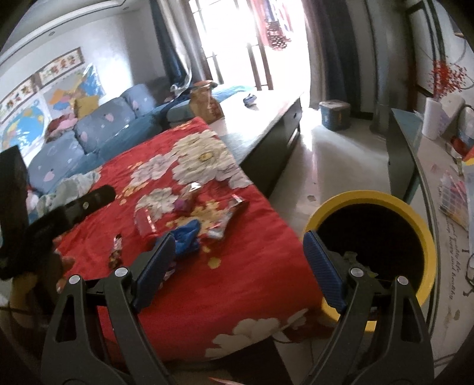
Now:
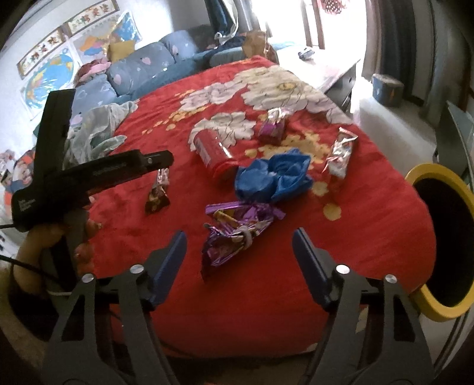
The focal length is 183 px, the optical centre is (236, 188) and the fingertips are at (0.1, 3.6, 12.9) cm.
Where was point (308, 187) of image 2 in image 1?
[199, 247]
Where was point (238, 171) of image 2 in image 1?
[156, 241]
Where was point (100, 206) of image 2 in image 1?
[79, 265]
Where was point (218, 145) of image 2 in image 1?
[148, 222]
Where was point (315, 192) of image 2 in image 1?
[205, 249]
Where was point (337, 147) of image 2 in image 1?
[224, 213]
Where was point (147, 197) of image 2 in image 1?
[108, 258]
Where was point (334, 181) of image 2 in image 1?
[215, 241]
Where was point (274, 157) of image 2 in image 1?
[177, 229]
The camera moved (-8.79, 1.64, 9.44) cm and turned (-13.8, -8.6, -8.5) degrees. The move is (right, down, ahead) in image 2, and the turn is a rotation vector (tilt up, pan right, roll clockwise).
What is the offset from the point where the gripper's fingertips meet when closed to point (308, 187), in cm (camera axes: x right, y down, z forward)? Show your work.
Match in image 1: (199, 247)
Lens distortion: too large to triangulate
Depth ≈ 15.1 cm
Right of the camera ≈ 6.2 cm
Down from the camera ≈ -0.1 cm
Offset = (right, down, depth) − fingertips = (6.2, -0.1, 15.1) − (0.1, 3.6, 12.9) = (6.1, -3.7, 2.2) cm
Between the fingers? no
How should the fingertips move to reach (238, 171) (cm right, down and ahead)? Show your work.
Match in image 1: (156, 241)
Lens distortion: too large to triangulate
Depth ≈ 18.1 cm
Right of the camera = (x − centre x) × depth / focal length = (238 − 236) × 18.1 / 183 = 0.2 cm
Down from the camera = (y − centre y) × depth / focal length = (171 − 188) × 18.1 / 183 = -1.7 cm
Offset = (right, down, depth) − fingertips = (0.2, -1.7, 18.1) − (0.1, 3.6, 12.9) = (0.1, -5.3, 5.2) cm
Between the fingers? no
